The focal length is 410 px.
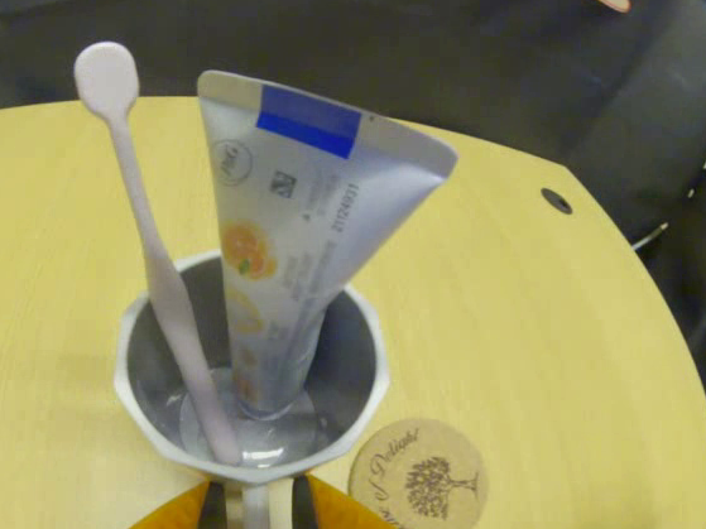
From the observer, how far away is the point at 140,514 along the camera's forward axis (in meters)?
0.15

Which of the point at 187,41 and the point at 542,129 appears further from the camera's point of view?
the point at 542,129

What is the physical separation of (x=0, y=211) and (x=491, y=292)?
1.541ft

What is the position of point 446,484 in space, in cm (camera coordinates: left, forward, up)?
(-6.9, 22.0, -15.4)

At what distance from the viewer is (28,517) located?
123mm

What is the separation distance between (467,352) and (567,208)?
1.367 ft

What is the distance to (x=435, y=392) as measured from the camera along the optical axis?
27.2 cm

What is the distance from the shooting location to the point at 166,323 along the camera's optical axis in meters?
0.11

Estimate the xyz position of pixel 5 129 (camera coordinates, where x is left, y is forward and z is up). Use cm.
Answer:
(44.0, 36.7, 23.8)

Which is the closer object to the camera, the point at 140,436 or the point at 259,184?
the point at 259,184

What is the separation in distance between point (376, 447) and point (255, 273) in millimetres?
185

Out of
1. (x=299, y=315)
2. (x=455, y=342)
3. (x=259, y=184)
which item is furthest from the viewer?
(x=455, y=342)

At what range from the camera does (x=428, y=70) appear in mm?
531

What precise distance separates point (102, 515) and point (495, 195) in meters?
0.56

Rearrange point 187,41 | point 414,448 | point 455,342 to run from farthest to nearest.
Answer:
point 187,41, point 455,342, point 414,448

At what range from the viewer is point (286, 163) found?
0.08 m

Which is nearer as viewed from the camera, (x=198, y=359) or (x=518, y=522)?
(x=198, y=359)

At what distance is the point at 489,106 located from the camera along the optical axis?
1.939 feet

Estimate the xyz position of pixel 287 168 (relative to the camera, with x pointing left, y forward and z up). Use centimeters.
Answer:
(1.2, 7.8, 2.2)

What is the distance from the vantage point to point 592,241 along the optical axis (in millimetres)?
538

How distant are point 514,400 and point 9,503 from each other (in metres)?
0.36

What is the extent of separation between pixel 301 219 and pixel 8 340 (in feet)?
0.82

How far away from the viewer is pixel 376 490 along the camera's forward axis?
0.675 ft
